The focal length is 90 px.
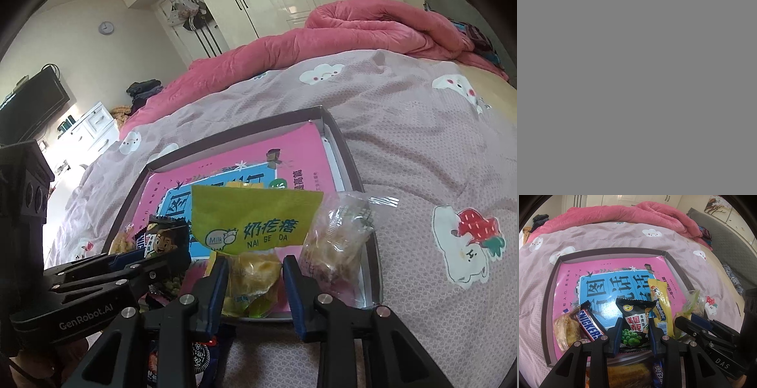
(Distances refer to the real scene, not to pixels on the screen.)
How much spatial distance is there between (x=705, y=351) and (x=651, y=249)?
0.845 ft

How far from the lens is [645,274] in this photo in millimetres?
210

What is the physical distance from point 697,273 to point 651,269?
182 mm

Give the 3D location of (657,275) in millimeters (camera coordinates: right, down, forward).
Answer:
(51, -52, 218)

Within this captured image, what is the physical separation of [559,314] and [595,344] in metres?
0.113

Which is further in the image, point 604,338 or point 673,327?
point 673,327

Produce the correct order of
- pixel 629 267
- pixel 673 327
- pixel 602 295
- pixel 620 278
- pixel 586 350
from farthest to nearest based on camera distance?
pixel 629 267
pixel 620 278
pixel 602 295
pixel 673 327
pixel 586 350

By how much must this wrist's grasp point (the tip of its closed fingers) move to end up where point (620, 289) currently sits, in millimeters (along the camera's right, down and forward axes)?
(-29, -48, 43)

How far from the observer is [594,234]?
25.9cm

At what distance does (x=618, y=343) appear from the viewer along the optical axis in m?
0.082

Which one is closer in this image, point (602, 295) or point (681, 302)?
point (602, 295)

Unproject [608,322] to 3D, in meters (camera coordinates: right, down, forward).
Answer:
(-0.044, 0.041, 0.137)

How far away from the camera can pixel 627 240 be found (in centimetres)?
26.6

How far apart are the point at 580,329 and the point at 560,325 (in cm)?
3.0

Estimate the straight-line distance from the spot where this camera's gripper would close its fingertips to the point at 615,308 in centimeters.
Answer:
4.2

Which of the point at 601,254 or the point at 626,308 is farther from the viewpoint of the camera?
the point at 601,254

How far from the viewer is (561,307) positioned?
12.5 cm

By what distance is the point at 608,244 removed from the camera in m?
0.240

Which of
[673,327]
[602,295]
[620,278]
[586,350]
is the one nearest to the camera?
[586,350]

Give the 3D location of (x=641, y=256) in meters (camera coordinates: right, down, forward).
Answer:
(0.015, -0.112, 0.236)

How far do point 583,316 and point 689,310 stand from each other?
0.536 feet

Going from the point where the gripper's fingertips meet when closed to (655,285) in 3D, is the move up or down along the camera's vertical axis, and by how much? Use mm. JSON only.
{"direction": "up", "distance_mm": 53}

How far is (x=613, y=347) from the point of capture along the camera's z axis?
69 mm

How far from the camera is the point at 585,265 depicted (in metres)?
0.184

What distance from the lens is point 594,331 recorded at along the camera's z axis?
108 millimetres

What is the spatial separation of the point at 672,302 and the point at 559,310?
0.228 m

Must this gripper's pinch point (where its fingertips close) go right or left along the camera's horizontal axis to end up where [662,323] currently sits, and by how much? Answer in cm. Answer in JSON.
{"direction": "right", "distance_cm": 4.0}
